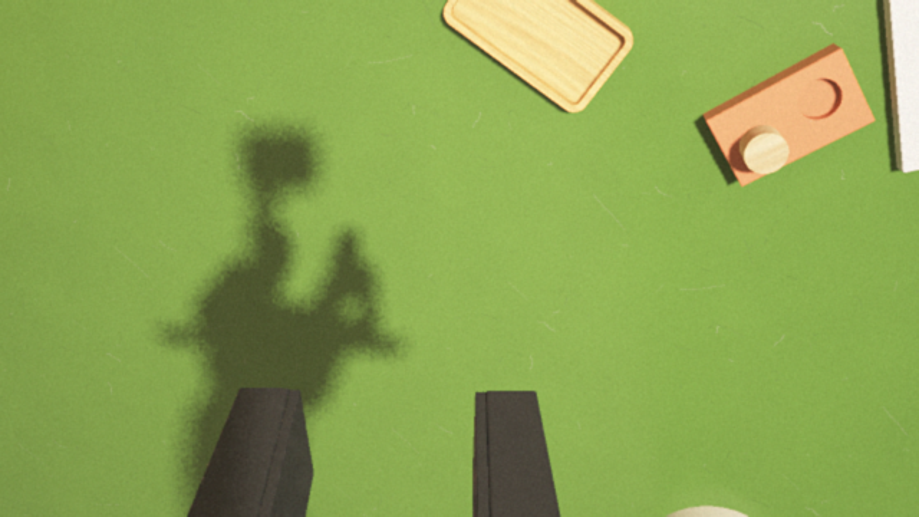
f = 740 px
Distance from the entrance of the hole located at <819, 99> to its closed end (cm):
0.6
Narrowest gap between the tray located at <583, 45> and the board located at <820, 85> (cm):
5.3
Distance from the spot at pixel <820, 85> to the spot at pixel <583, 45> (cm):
11.8
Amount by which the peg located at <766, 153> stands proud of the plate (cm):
1.5
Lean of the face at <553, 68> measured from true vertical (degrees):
90
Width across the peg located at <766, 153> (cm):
2.1
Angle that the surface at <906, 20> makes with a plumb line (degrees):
90
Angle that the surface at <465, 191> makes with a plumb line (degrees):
90
